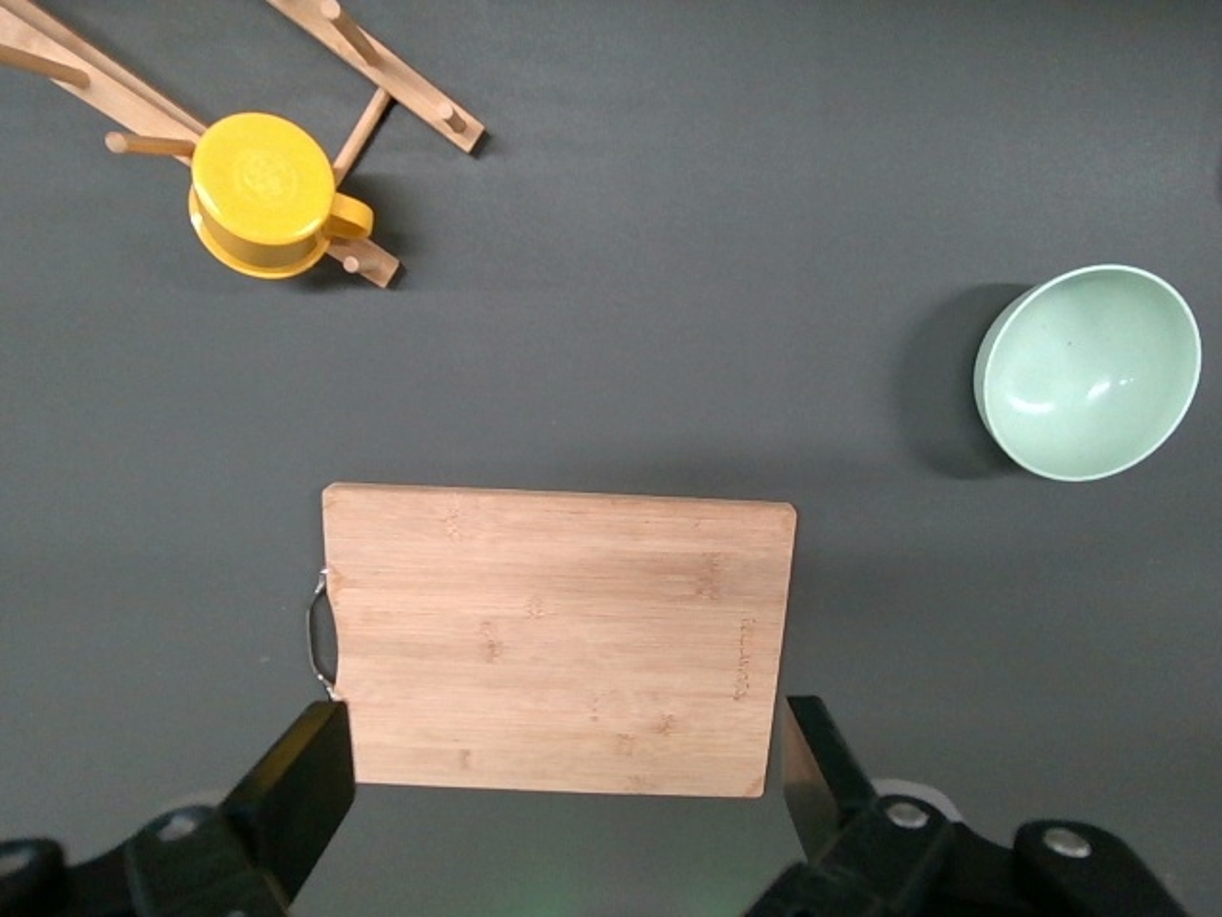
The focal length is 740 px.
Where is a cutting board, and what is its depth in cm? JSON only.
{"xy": [541, 640], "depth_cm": 54.3}
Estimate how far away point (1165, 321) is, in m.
0.453
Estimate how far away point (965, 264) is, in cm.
48.9
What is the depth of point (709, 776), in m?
0.571
